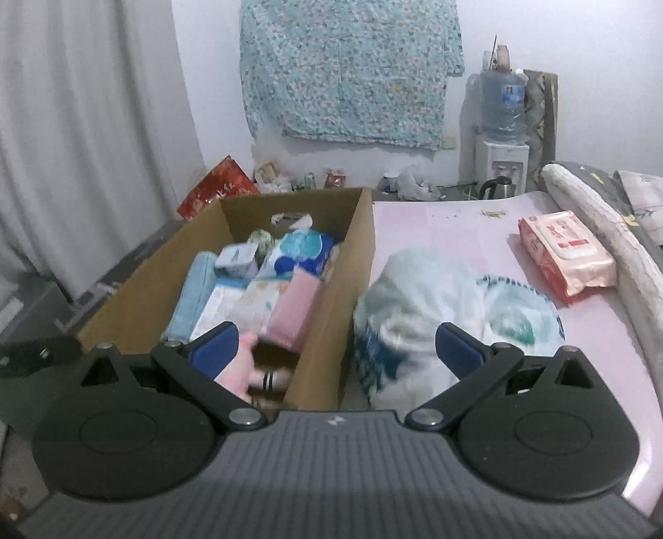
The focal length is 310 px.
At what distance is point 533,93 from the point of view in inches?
48.70

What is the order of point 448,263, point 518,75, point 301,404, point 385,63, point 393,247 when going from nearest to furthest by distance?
point 301,404 → point 448,263 → point 393,247 → point 518,75 → point 385,63

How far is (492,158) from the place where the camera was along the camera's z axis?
4.806 ft

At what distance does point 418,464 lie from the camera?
0.142 feet

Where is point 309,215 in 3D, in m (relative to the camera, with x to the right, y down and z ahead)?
(-0.046, -0.079, 0.563)

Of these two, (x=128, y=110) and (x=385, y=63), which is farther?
(x=385, y=63)

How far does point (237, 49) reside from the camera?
1.684 meters

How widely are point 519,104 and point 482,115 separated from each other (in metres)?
0.241

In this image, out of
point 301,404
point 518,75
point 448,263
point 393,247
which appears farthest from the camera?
point 518,75

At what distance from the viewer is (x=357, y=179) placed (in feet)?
6.594

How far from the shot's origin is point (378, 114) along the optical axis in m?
1.723

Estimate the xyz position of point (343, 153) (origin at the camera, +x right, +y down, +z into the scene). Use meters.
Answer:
(0.056, -0.684, 1.927)

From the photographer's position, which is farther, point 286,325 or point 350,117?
point 350,117

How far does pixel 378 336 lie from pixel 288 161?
192.9cm

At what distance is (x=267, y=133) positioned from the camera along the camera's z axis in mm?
1951

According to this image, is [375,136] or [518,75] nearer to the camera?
[518,75]

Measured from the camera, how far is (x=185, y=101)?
4.402ft

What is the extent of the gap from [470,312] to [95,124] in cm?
167.0

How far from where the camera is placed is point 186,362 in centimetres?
7.7

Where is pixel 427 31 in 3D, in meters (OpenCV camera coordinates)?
(0.531, -1.303, 1.363)

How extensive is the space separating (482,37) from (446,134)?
675mm

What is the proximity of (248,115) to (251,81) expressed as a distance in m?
0.245

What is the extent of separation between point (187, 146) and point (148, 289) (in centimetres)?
135.6
